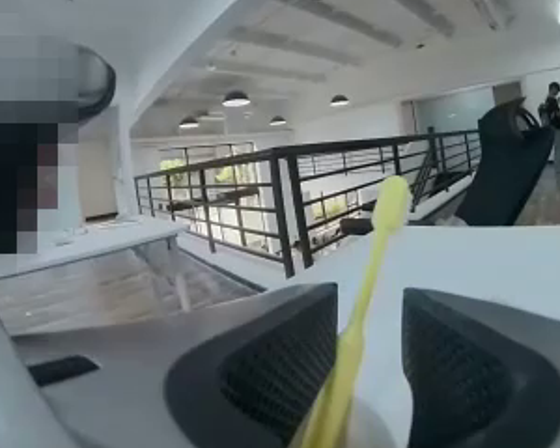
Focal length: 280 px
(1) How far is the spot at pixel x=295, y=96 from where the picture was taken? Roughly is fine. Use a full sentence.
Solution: The distance between the lens and the spot at pixel x=295, y=96 is 5.6 m.
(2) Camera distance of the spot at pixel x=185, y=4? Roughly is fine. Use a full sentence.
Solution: From the look of it, the spot at pixel x=185, y=4 is 2.4 m from the camera.
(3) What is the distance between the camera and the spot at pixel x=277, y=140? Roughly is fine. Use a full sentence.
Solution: Measured from the camera, the spot at pixel x=277, y=140 is 5.8 m away.
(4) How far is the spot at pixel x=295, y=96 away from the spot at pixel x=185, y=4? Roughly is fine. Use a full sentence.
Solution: From the spot at pixel x=295, y=96 to the spot at pixel x=185, y=4 it is 3.5 m.
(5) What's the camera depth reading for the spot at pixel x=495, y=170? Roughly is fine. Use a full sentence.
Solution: From the lens, the spot at pixel x=495, y=170 is about 0.8 m away.
